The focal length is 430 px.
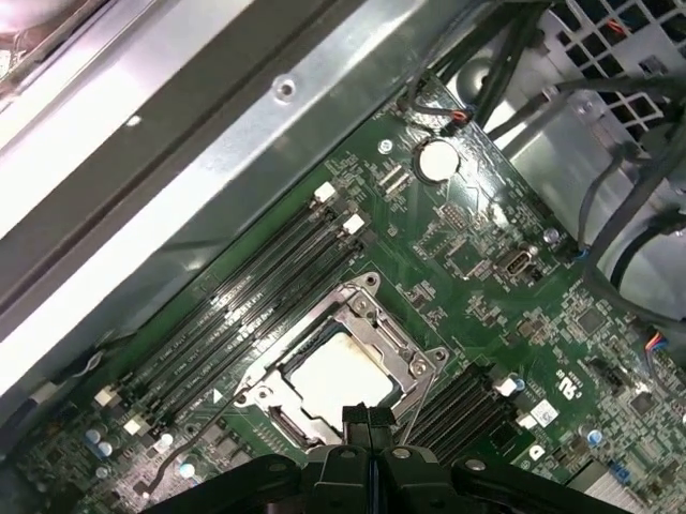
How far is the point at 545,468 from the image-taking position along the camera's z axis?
0.243 metres

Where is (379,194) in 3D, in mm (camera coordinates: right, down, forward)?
(20, -36, 225)

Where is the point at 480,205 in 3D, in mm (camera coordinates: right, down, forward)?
(74, -31, 228)

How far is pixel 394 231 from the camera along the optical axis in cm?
22.7

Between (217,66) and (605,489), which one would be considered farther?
(605,489)

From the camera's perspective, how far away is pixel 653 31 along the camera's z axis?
0.181 meters

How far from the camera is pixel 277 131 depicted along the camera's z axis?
0.073 m

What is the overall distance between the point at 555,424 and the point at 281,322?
0.167m

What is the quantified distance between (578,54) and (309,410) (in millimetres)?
237

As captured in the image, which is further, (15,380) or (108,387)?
(108,387)

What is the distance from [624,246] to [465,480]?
0.204m

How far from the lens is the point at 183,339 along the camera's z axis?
8.88 inches

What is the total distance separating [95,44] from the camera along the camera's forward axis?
232mm

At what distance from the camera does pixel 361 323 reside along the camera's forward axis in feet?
0.733

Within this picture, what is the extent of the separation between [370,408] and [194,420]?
127mm

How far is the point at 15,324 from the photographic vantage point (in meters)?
0.073

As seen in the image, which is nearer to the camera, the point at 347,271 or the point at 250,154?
the point at 250,154
